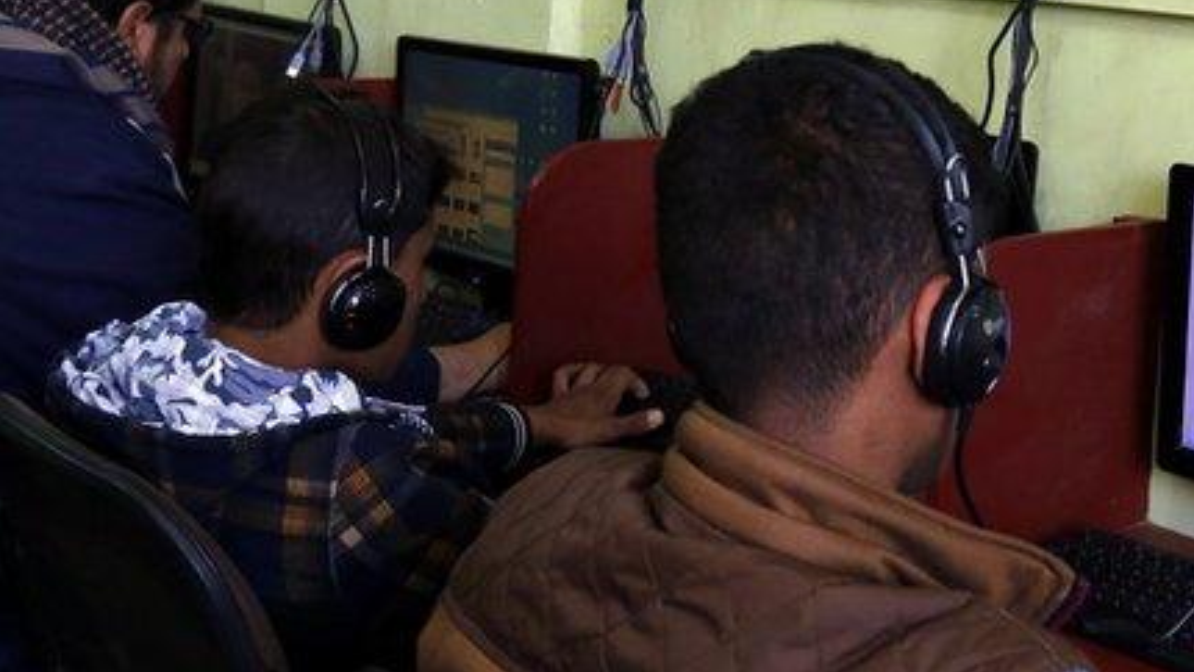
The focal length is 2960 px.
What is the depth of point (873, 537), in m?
1.629
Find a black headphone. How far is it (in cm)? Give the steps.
Position in the image: (970, 290)
Endpoints: (901, 73), (984, 401)
Apparent size = √((984 − 901)² + (401 − 73)²) = 338 px
Physical size ≈ 19.6 cm
Depth = focal length × physical size ÷ apparent size = 2960 × 19.6 ÷ 338 = 171.6 cm
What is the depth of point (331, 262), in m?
2.299
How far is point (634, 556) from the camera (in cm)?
162.3
